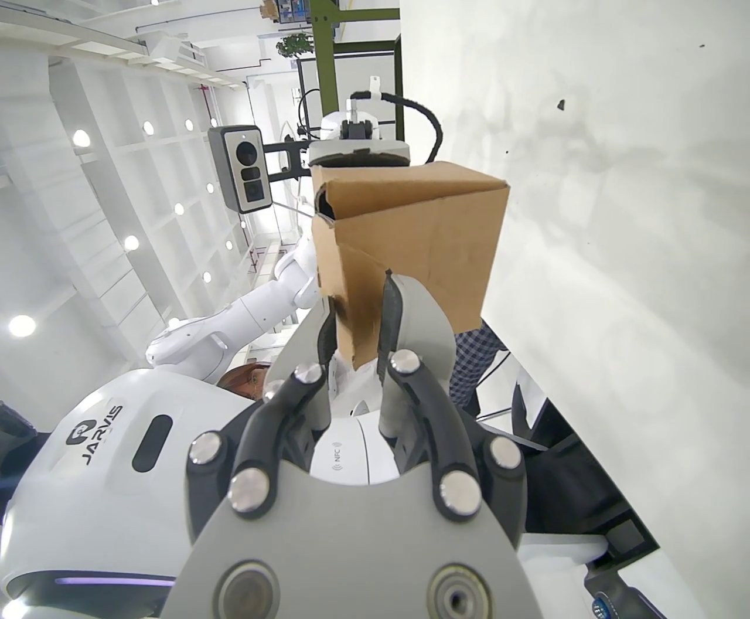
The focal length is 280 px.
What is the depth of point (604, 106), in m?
0.174
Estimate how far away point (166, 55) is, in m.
3.842
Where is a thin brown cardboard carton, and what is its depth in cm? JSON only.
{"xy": [428, 224], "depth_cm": 13.4}
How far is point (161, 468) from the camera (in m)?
0.293
